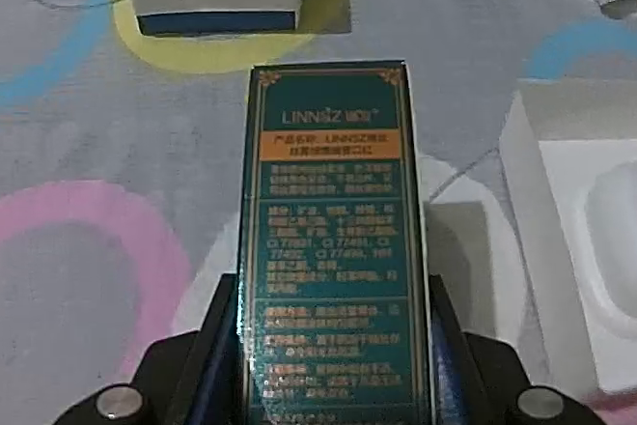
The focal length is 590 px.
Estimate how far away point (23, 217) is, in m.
0.178
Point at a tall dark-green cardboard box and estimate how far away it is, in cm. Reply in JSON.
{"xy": [333, 315], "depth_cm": 10.1}
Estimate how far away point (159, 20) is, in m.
0.216
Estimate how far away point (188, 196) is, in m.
0.186
